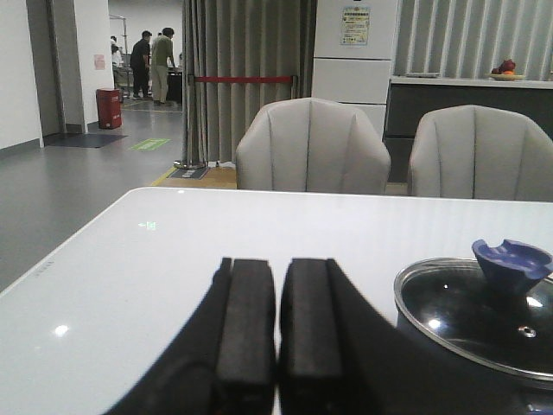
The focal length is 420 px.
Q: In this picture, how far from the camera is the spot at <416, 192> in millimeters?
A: 1262 mm
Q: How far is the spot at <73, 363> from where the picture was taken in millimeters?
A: 396 mm
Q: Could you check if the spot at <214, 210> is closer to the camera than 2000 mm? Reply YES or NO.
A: YES
